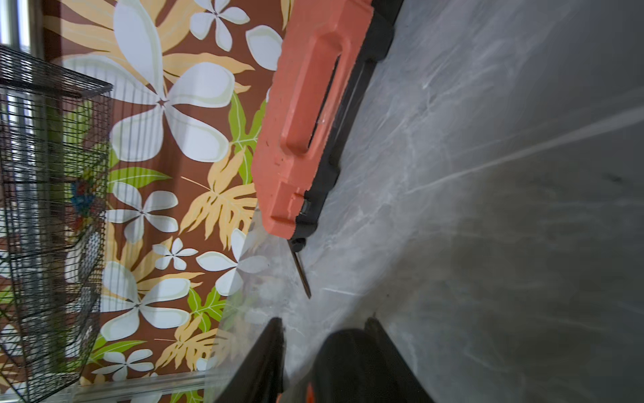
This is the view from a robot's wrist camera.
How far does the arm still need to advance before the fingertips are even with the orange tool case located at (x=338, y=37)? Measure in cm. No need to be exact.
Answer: About 15 cm
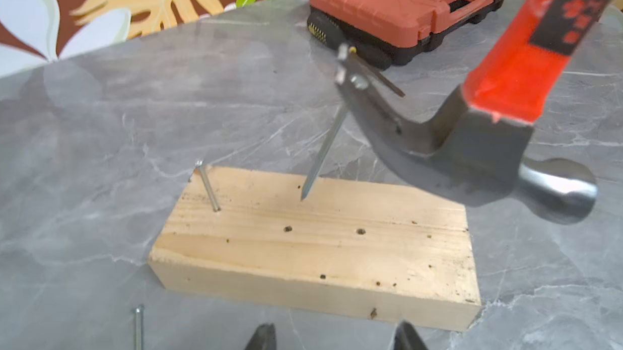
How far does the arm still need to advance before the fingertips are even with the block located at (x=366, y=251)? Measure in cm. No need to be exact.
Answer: About 10 cm
